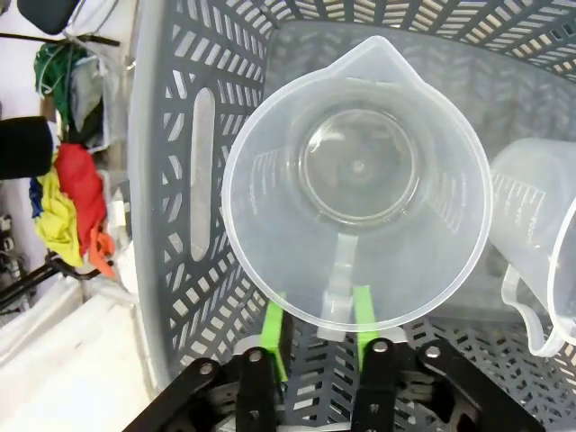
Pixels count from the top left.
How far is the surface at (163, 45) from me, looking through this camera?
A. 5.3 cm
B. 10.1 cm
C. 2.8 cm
B

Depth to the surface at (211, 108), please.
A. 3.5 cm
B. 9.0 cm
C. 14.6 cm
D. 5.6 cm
C

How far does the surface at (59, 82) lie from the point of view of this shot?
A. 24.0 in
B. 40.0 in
B

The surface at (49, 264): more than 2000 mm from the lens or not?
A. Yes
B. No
B

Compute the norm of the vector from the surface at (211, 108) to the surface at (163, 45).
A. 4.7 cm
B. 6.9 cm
A

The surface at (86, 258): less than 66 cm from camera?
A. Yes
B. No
B

